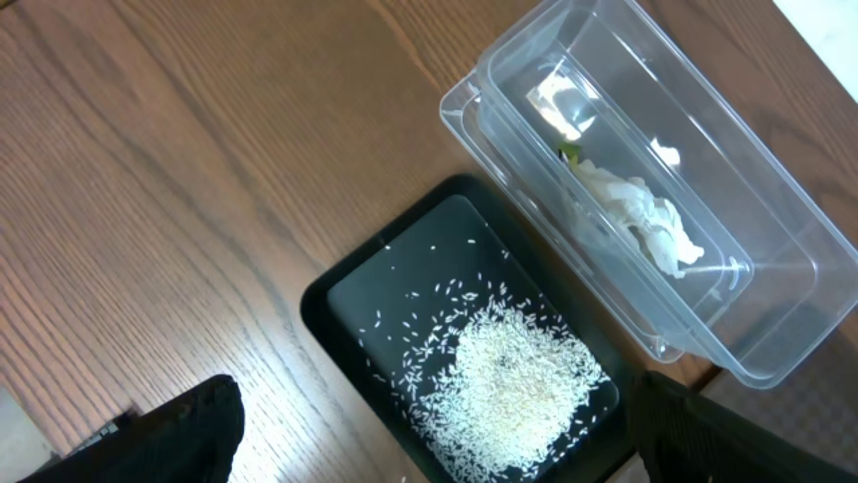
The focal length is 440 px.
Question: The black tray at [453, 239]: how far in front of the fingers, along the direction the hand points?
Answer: Estimated 11.4 inches.

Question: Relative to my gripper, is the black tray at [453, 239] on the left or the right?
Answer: The black tray at [453, 239]? right.

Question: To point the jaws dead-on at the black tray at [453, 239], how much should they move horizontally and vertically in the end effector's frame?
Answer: It's 0.8 inches right and 4.0 inches down.

